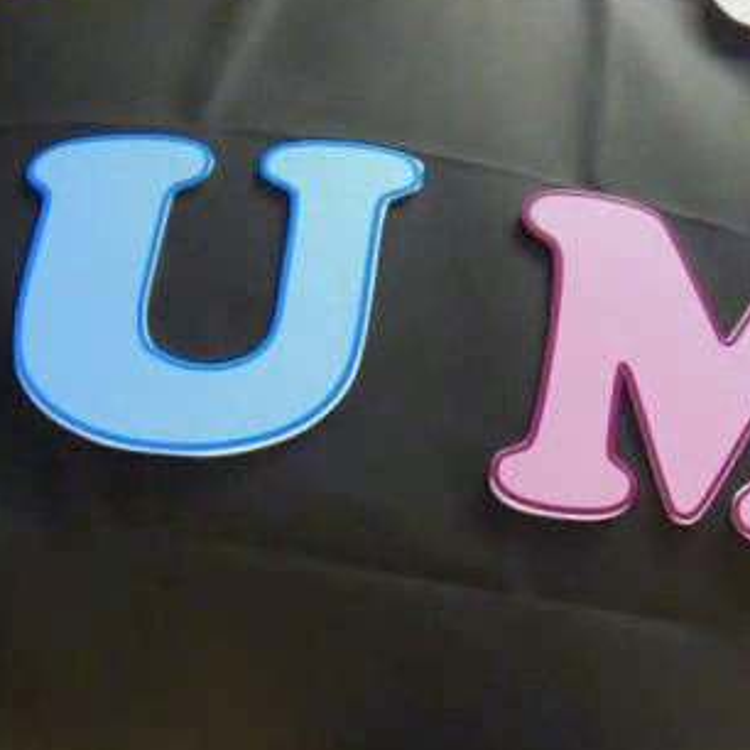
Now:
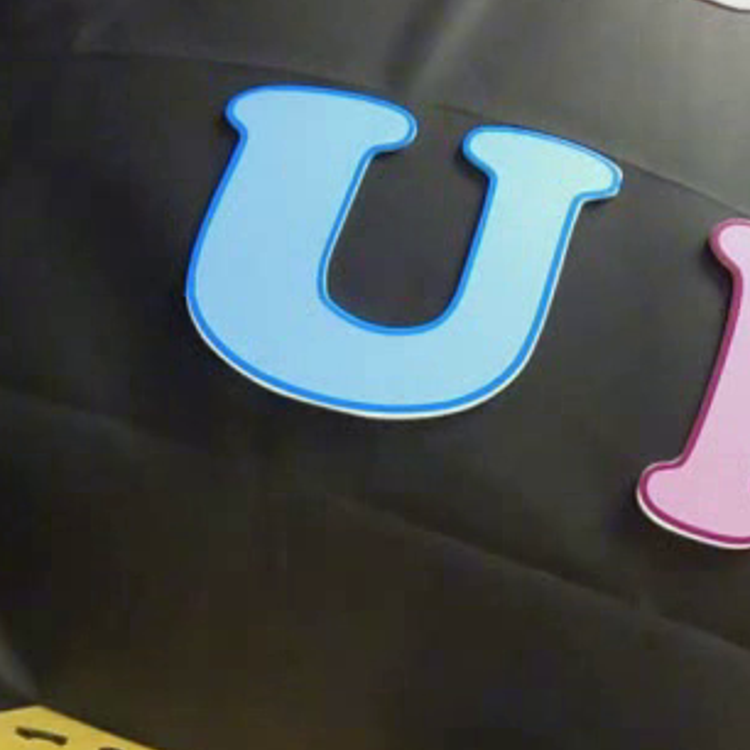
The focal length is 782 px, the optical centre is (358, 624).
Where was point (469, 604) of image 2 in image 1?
[347, 620]
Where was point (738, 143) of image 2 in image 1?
[540, 114]
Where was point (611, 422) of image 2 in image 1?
[453, 416]
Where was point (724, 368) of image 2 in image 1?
[557, 341]
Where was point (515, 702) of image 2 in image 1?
[415, 708]
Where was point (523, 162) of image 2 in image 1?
[322, 173]
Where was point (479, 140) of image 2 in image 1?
[276, 159]
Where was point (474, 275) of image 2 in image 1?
[290, 295]
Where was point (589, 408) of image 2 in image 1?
[428, 405]
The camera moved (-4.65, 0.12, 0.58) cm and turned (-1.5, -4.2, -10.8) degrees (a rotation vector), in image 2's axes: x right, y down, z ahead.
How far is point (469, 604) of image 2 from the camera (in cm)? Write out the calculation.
In image 1: (347, 620)
Lens distortion: small
Without the rotation = (347, 620) rotated by (1.5, 4.2, 10.8) degrees = (407, 603)
Shift in x = 407 - 469 = -62 px
Pixels from centre = 407 - 358 = 49 px
Depth = (focal length * move right - pixels from centre * move ahead) / shift = (782 * (-4.65) - 49 * 0.58) / (-62) = (-3636.3 - 28.42) / (-62) = -3664.72 / (-62) = 59.1 cm
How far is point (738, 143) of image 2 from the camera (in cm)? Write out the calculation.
In image 1: (540, 114)
Lens distortion: too large to triangulate
Depth ≈ 52.4 cm
